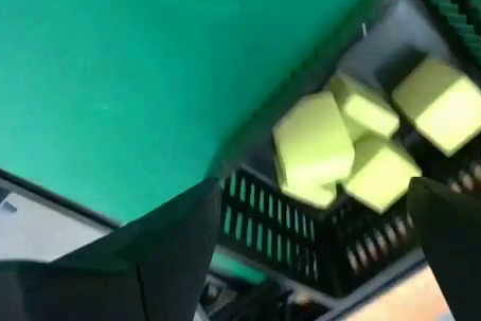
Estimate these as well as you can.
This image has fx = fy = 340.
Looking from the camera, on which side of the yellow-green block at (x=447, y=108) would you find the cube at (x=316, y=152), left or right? left
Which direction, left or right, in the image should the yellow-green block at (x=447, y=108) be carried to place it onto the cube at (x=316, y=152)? left
